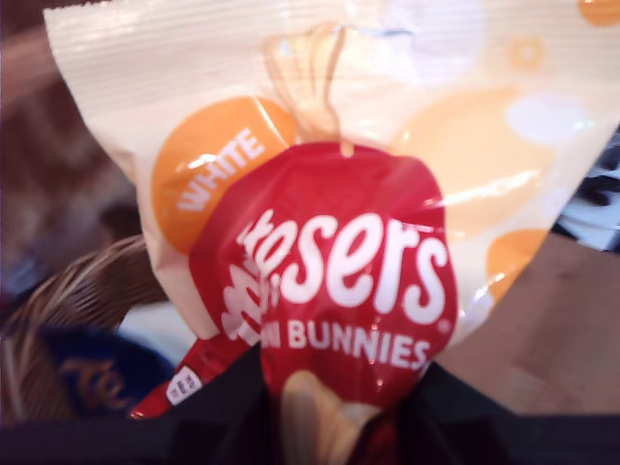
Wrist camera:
Along the camera's viewing axis, the surface at 497,64 is 9 centimetres out.
Along the camera's viewing axis, the surface at 236,156 is 11 centimetres out.
Along the camera's viewing axis, the surface at 426,159 is 10 centimetres out.
Along the camera's viewing axis, the surface at 351,214 is 9 centimetres out.
Along the camera's viewing axis, the surface at 410,71 is 10 centimetres out.
Along the camera's viewing axis, the surface at 372,260 is 9 centimetres out.
